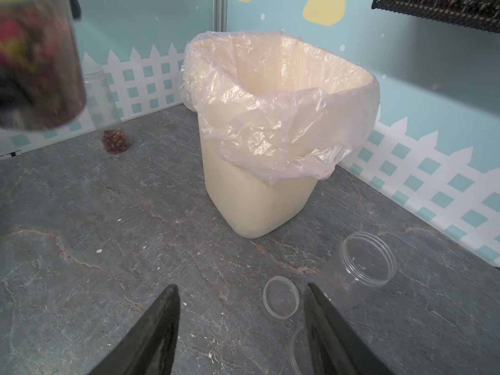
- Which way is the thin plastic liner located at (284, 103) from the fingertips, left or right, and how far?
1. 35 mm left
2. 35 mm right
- 2.
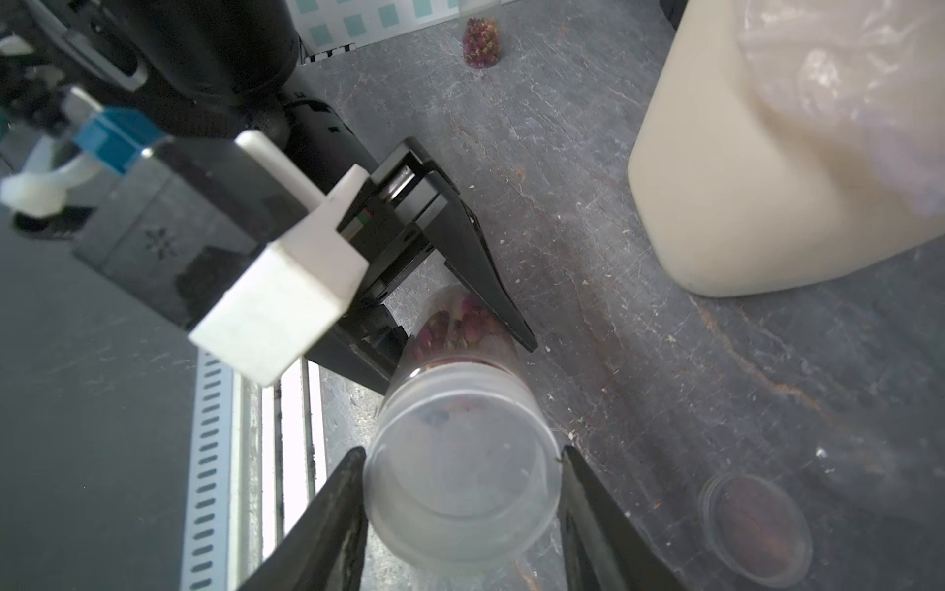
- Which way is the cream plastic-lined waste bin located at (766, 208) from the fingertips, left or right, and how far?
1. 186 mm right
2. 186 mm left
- 1.
